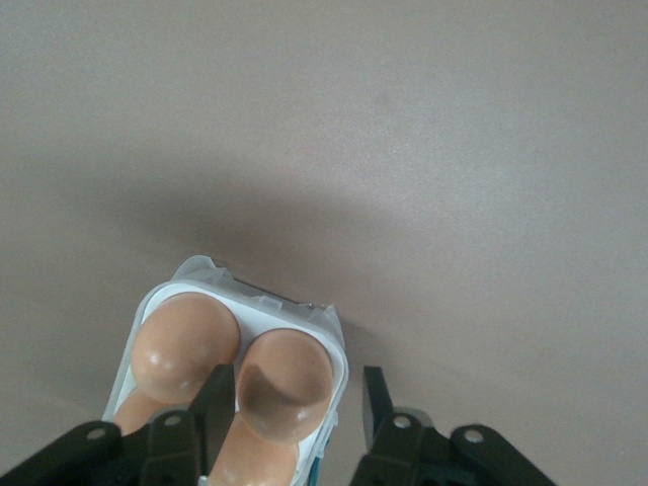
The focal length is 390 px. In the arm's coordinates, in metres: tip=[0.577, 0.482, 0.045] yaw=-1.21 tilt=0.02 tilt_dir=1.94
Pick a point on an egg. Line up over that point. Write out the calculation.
Egg: pixel (285, 376)
Where the gripper would land: (300, 387)
Gap right in the image ~ -0.006 m
Gap up in the image ~ 0.008 m
Image right, in the arm's axes = (cos(yaw), sin(yaw)) = (cos(-1.21), sin(-1.21)) = (0.353, -0.936)
Image up, in the arm's axes = (-sin(yaw), cos(yaw)) = (0.936, 0.353)
Move = gap right * image right + gap up * image up = -0.006 * (0.353, -0.936) + 0.008 * (0.936, 0.353) = (0.005, 0.008) m
New position = tip + move = (0.577, 0.482) + (0.005, 0.008) = (0.582, 0.490) m
Length of the move = sqrt(0.005**2 + 0.008**2) = 0.009 m
Lined up before the move (within 0.02 m)? 0.009 < 0.02, so yes
